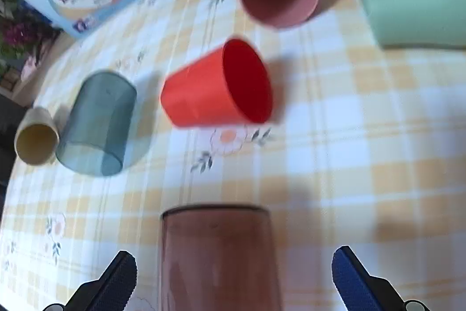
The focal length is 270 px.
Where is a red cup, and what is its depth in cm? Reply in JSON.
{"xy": [221, 86], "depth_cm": 15.6}
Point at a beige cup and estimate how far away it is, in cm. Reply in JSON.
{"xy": [37, 139], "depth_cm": 34.2}
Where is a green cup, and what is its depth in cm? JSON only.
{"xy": [433, 6], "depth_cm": 11.5}
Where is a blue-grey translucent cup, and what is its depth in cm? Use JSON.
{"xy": [97, 126], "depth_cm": 21.5}
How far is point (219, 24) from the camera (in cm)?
26.8
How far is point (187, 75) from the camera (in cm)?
17.6
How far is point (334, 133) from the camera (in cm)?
17.2
